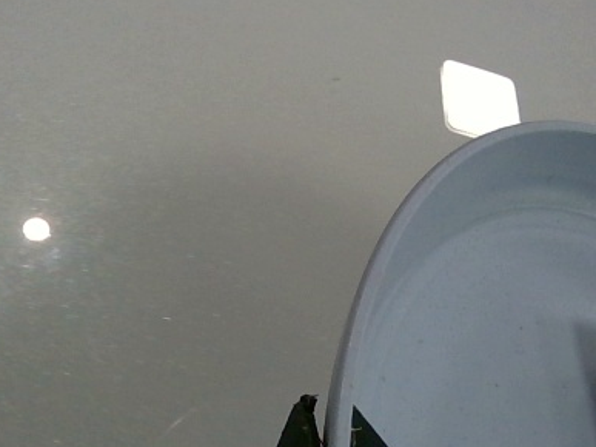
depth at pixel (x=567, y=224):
17 cm
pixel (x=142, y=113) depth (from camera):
29 cm
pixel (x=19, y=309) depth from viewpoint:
22 cm
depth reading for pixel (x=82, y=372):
22 cm
